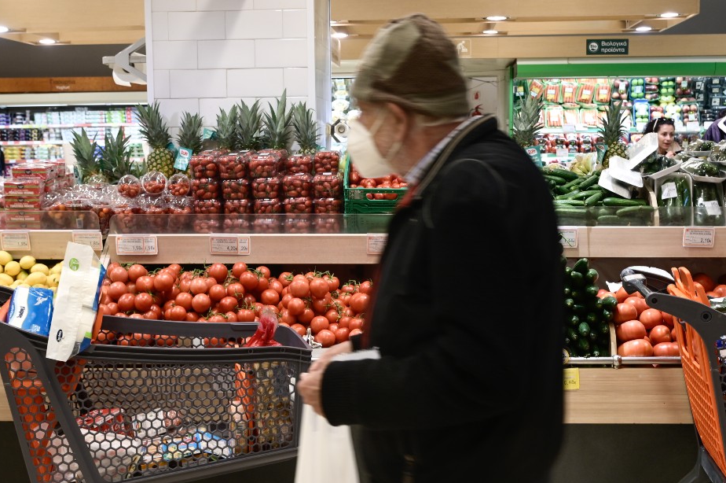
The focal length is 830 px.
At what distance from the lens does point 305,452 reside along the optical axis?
1633mm

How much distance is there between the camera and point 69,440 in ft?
7.29

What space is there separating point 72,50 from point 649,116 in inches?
366

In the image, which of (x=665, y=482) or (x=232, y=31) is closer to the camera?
(x=665, y=482)

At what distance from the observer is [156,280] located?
3.28m

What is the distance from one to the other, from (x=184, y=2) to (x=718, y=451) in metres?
4.07

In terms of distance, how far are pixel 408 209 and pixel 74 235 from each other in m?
2.62

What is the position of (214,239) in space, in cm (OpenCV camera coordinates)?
(-62, -1, 344)

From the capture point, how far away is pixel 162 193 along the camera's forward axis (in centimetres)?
412

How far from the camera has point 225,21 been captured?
514cm

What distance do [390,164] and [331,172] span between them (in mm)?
2680

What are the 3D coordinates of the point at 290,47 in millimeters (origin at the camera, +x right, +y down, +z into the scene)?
(-453, -1207, 5142)

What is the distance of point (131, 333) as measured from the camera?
2.82m

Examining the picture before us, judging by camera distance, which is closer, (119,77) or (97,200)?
(97,200)

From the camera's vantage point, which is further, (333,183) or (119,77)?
(119,77)

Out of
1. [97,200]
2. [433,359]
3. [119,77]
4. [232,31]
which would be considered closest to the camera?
[433,359]

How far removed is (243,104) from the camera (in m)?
4.63

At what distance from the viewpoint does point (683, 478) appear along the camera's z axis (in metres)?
2.76

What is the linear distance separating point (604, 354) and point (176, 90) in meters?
3.28

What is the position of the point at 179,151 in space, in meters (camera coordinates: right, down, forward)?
(-0.98, -0.48, 4.41)

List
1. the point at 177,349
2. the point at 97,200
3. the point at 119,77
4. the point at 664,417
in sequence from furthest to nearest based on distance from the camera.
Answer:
1. the point at 119,77
2. the point at 97,200
3. the point at 664,417
4. the point at 177,349

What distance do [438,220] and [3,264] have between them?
2.95 metres

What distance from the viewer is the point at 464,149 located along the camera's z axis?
131cm
